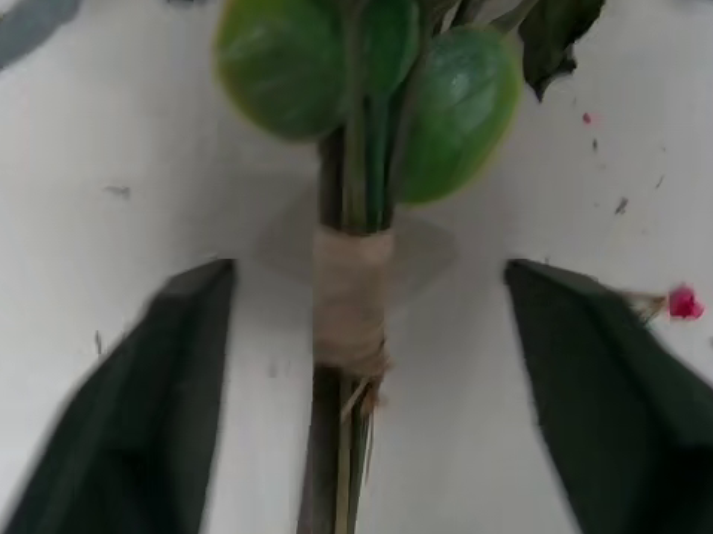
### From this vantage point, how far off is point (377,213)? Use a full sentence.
From the look of it, point (377,213) is 0.092 metres from the camera.

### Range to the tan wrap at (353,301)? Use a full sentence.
From the viewpoint of this photo, the tan wrap at (353,301) is 0.093 metres away.

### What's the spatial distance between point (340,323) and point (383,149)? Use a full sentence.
The real-world distance between point (340,323) and point (383,149) is approximately 0.028 metres.

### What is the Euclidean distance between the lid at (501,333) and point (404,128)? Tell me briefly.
I can't see the lid here.

